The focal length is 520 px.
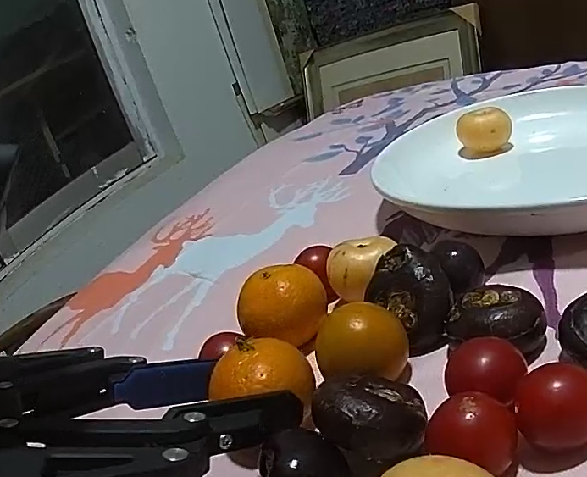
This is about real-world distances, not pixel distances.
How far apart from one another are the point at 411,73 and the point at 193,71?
68.3 cm

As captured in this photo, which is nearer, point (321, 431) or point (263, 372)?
point (321, 431)

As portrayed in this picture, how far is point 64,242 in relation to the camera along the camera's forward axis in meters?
1.375

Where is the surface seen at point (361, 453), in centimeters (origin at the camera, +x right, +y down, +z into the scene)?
(2.1, 7.1, 16.1)

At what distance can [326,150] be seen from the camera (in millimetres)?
614

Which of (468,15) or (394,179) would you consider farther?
(468,15)

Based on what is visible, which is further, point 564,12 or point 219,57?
point 219,57

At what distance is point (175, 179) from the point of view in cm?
161.1

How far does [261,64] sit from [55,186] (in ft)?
2.594

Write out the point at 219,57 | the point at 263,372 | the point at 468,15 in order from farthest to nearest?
1. the point at 219,57
2. the point at 468,15
3. the point at 263,372

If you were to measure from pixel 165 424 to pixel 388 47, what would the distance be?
5.259 feet

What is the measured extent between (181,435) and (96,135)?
64.57 inches

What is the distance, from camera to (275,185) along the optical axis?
0.545 m

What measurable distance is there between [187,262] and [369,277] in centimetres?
23.4

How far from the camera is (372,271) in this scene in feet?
0.842

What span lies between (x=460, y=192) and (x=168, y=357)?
8.69 inches

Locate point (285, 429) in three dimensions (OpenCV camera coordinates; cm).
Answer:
(-0.5, 6.7, 17.8)

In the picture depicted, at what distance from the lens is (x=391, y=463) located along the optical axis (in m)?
0.163

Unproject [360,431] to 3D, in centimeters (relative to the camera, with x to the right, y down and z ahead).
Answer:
(2.0, 6.1, 15.8)

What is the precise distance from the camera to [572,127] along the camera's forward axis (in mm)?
385

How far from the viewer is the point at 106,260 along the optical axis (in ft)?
4.792

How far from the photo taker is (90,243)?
1428 millimetres

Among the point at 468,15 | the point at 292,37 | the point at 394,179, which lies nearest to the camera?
the point at 394,179
